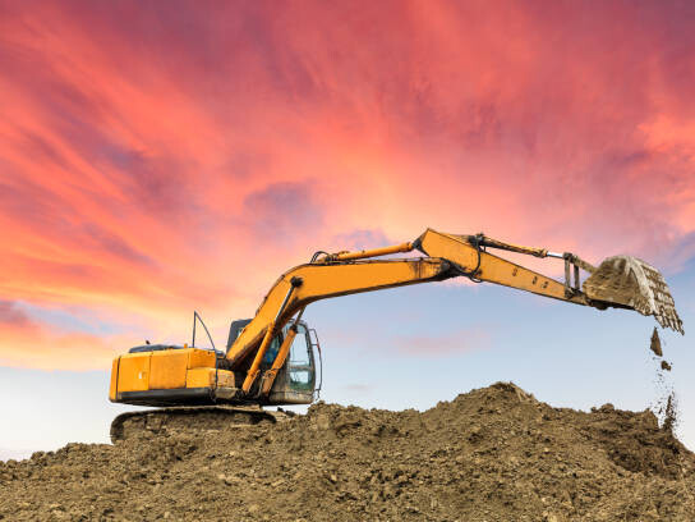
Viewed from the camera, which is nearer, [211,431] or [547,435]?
[547,435]

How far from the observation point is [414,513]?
7.34m

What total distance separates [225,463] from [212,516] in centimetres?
149

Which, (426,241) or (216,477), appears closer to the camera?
(216,477)

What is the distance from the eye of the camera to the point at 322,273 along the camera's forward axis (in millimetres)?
12550

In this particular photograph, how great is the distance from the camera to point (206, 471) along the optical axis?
903 cm

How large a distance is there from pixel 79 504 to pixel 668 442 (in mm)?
8219

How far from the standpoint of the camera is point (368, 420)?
985 centimetres

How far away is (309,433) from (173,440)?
2.44 metres

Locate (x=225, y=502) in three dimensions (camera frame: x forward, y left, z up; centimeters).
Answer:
(811, 152, -300)

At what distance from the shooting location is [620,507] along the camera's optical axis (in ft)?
23.8

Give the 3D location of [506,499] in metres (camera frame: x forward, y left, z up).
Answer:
(7.43, -1.80, -2.71)

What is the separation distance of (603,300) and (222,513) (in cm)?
574

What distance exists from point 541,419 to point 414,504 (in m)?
2.56

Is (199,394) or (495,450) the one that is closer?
(495,450)

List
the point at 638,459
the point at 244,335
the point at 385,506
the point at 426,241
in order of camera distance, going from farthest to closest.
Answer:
1. the point at 244,335
2. the point at 426,241
3. the point at 638,459
4. the point at 385,506

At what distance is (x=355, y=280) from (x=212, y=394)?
12.3 ft

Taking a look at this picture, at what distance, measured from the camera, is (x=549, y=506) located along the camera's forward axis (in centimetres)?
733

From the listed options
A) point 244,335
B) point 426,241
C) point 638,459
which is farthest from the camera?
point 244,335

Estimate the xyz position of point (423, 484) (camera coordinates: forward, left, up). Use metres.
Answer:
(7.84, -0.91, -2.68)

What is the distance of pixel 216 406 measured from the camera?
12868mm

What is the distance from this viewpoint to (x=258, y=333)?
13299 millimetres

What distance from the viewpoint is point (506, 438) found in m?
8.59
